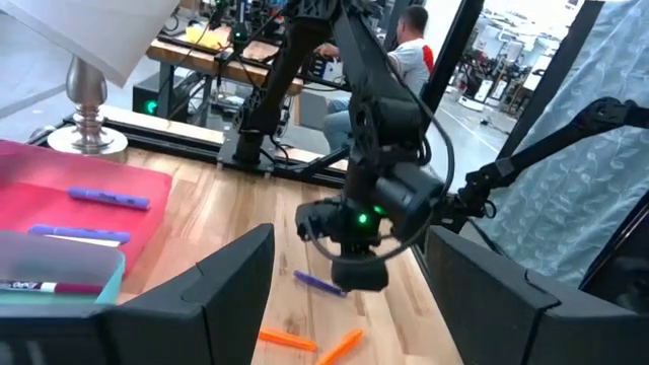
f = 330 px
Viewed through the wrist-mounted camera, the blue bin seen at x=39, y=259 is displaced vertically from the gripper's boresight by 15 cm down.
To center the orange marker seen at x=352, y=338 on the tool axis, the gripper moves 2 cm to the right and 29 cm down.
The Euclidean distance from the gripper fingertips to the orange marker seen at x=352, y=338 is 38 cm.
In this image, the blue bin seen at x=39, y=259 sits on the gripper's left.
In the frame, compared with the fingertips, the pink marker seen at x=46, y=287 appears lower.
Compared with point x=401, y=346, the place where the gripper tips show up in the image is higher.
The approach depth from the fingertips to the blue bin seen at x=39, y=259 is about 22 cm.
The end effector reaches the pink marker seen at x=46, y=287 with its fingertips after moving 33 cm to the left, 18 cm down and 21 cm forward.
